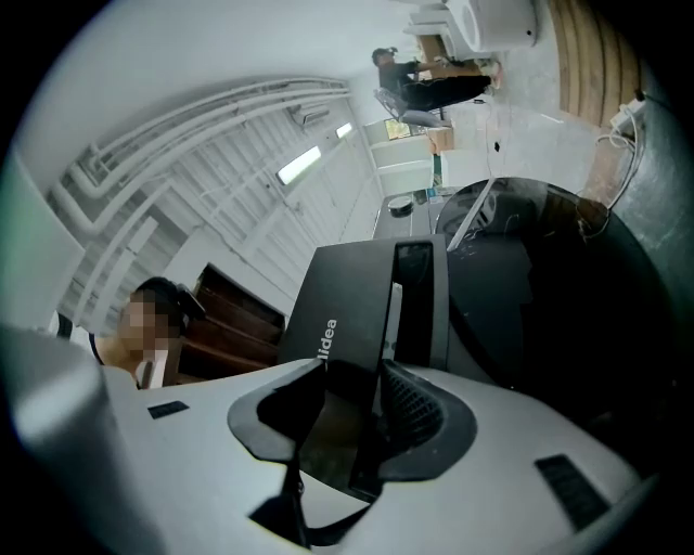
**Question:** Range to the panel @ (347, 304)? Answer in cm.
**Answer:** 12 centimetres

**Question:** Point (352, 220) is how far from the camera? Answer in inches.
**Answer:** 177 inches

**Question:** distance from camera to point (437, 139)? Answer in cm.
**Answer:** 335 centimetres

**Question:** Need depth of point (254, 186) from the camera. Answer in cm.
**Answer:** 184 centimetres

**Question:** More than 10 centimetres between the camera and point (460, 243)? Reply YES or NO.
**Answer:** YES

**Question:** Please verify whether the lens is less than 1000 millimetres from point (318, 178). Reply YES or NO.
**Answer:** NO

